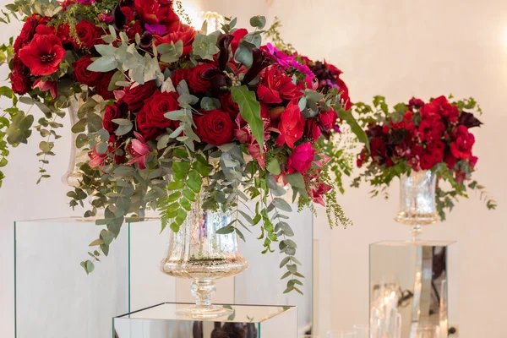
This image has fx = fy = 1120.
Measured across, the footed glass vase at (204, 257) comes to 15 cm.
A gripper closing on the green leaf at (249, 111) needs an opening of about 3 cm.
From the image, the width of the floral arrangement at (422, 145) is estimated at 40 cm.
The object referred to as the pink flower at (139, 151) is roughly 6 cm long.
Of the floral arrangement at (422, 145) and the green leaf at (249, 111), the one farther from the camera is the floral arrangement.
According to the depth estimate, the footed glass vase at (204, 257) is 200 cm from the camera.
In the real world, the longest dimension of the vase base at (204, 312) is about 10 cm.
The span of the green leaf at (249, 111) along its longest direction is 11 cm.
